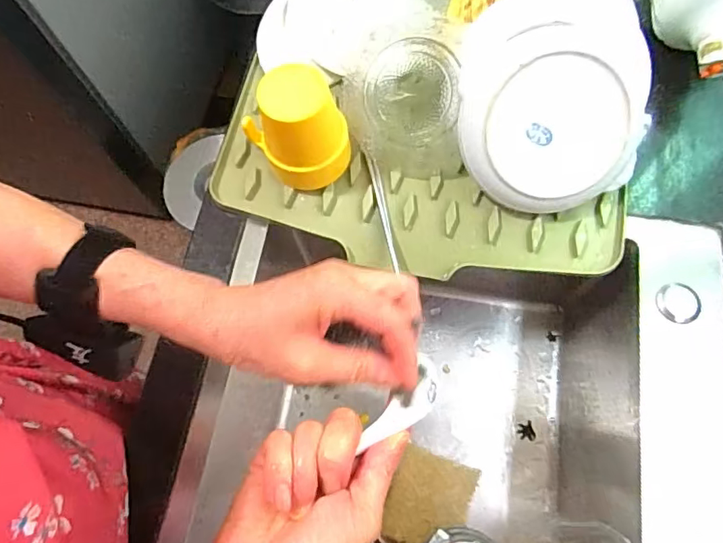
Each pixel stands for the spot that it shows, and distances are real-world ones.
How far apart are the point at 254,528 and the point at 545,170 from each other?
1.163ft

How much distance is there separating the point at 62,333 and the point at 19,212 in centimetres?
8.1

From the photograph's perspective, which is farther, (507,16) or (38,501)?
(507,16)

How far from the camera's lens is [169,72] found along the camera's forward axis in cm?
144.1

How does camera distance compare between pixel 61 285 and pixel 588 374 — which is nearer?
pixel 61 285

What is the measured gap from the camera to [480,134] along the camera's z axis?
1.443ft

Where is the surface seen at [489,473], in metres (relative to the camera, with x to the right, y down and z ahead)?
(0.145, 0.231, 0.584)

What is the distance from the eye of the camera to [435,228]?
492 mm

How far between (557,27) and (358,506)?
1.296 ft

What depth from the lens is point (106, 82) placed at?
4.762 feet

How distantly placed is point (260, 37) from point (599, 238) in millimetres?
421

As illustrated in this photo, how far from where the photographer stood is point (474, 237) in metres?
0.487

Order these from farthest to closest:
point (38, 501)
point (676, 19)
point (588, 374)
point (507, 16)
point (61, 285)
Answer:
point (588, 374) > point (676, 19) > point (507, 16) > point (61, 285) > point (38, 501)

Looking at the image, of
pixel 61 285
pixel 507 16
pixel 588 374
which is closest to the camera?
pixel 61 285

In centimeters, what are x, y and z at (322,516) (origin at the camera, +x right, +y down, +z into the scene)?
(-2.1, 13.4, 27.9)

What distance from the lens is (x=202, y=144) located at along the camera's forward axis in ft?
3.891

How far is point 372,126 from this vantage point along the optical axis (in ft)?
1.593

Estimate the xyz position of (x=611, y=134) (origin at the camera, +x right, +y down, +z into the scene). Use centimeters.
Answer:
(21.0, -11.5, 43.0)

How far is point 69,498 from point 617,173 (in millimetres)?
495

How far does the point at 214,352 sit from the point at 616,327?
0.487 metres

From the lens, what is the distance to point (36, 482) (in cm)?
24.2

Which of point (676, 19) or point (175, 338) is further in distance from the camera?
point (676, 19)

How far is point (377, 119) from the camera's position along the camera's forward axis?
482 mm
